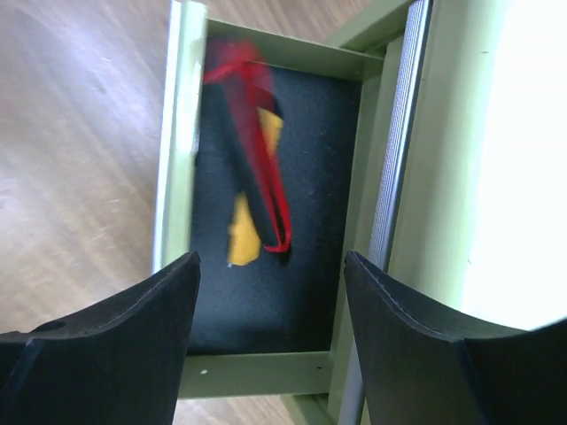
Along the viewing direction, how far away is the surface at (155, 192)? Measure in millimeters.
258 millimeters.
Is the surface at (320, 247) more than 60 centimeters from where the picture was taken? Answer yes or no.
No.
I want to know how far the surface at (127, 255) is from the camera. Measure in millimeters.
257 millimeters.
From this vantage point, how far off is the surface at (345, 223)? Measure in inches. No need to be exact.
11 inches.
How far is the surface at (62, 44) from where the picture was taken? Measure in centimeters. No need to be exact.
23 centimeters.
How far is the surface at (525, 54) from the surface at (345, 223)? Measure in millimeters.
186 millimeters.
